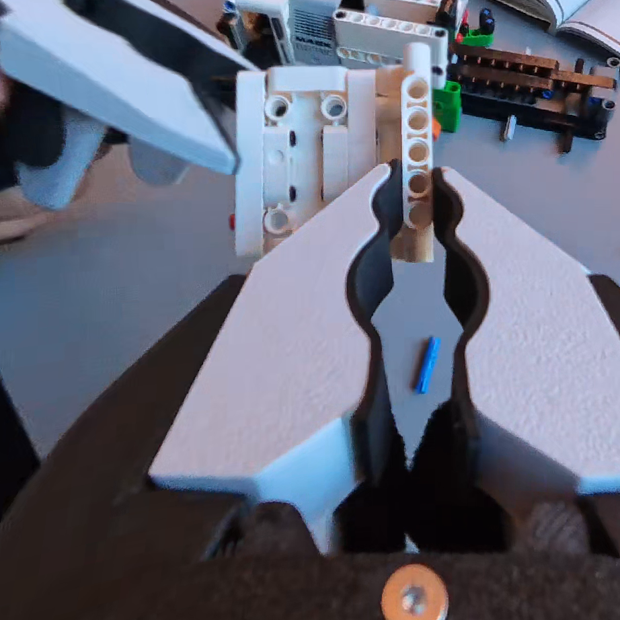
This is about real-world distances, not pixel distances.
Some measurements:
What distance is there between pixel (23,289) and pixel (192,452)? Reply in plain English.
Measured in 3D, the distance from pixel (23,289) to pixel (192,452) is 0.238 meters.
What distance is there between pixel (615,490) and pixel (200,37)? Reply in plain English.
Measured in 3D, the distance from pixel (615,490) to pixel (200,37) is 0.186 meters.
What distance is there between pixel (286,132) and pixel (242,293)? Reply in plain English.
Measured in 3D, the distance from pixel (286,132) to pixel (242,293) is 0.074 meters.
